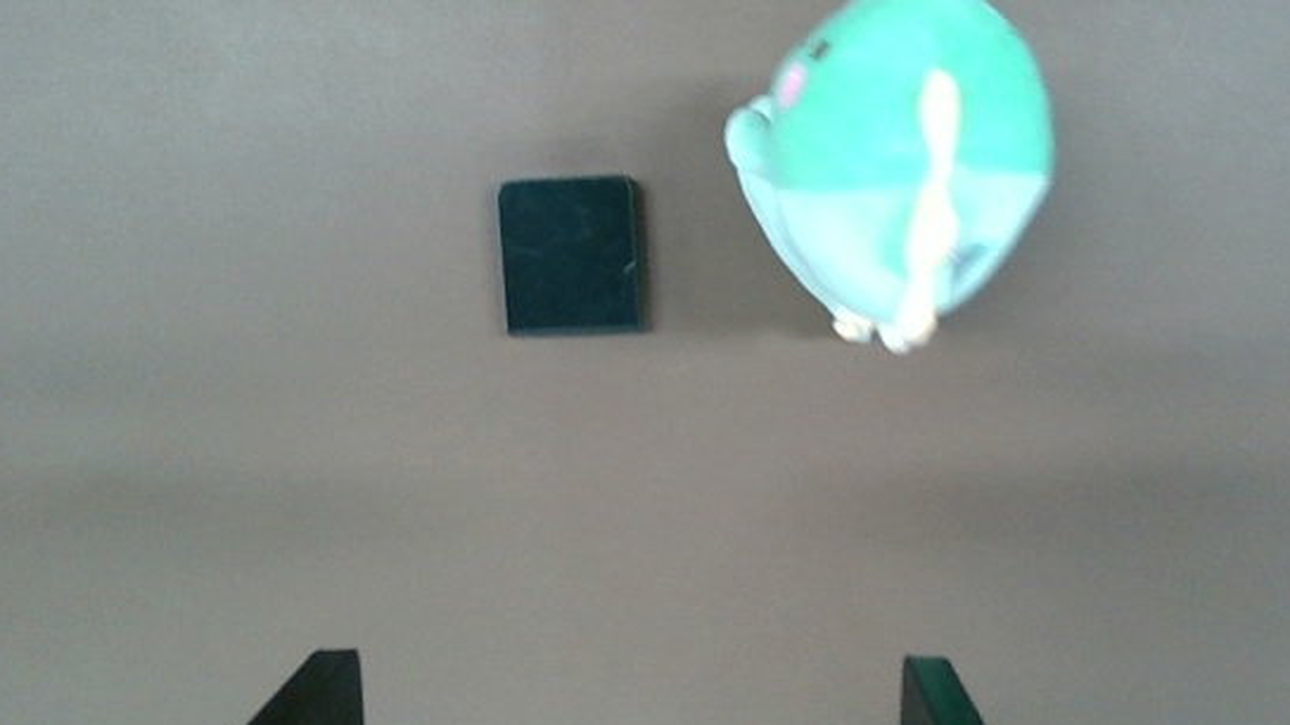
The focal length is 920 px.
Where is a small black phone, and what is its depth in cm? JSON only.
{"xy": [570, 252], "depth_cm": 48.1}
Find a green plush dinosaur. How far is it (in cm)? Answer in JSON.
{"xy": [909, 152], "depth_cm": 31.0}
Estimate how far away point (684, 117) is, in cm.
48.1
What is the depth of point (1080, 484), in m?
0.51
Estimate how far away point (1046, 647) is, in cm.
53.2
